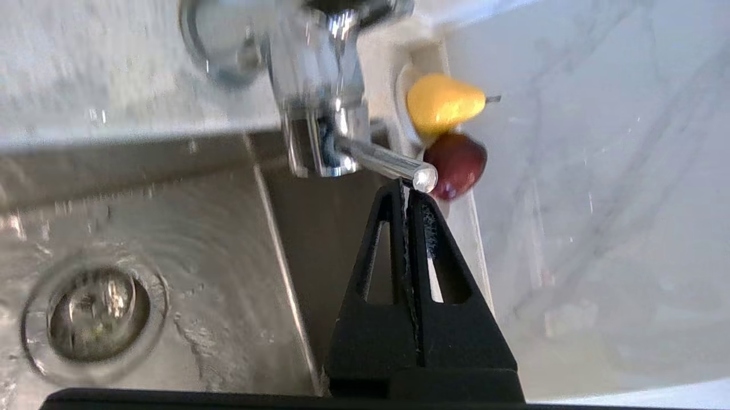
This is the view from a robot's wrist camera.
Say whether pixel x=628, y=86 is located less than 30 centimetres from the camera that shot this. Nope
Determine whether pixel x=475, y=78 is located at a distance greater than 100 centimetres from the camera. Nope
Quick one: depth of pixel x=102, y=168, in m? Approx. 0.35 metres
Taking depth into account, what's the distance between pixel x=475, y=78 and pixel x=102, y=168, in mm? Approx. 477 millimetres
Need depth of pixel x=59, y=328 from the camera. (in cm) Approx. 31 centimetres
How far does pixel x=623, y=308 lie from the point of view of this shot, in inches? Approx. 20 inches
